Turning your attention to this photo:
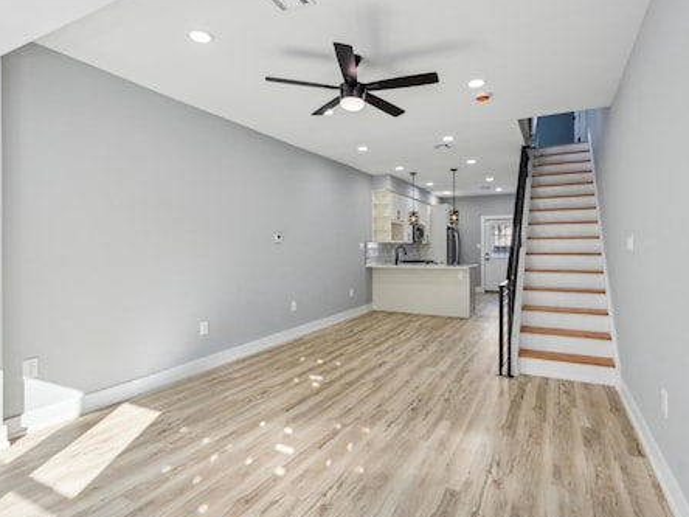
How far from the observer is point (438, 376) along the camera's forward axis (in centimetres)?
373

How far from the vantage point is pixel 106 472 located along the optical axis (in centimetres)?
225

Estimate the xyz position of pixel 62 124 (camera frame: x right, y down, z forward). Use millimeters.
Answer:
(-2168, -1036, 2956)

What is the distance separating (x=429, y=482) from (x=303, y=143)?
14.6 feet

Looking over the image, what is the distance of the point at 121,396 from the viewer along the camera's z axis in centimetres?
330

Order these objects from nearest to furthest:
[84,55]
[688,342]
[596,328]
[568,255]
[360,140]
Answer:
[688,342] → [84,55] → [596,328] → [568,255] → [360,140]

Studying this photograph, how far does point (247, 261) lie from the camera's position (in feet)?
15.2

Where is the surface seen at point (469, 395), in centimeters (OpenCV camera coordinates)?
(111, 119, 324)

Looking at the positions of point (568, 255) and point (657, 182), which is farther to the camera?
point (568, 255)

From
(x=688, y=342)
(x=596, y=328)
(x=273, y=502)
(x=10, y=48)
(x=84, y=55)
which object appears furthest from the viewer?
(x=596, y=328)

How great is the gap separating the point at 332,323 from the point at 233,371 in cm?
246

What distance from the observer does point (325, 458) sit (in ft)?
7.59

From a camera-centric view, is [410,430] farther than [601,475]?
Yes

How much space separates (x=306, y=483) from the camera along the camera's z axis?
2.08 metres

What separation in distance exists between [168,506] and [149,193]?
8.59 feet

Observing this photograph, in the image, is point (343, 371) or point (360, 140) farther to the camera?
point (360, 140)

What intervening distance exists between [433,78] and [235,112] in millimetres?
2395

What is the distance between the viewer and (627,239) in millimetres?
2937

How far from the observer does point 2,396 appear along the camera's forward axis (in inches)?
103

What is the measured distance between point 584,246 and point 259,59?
4204mm

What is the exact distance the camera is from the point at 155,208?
3.59 meters

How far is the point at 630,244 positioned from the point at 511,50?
1782 mm

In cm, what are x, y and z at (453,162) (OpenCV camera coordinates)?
(200, -174, 661)
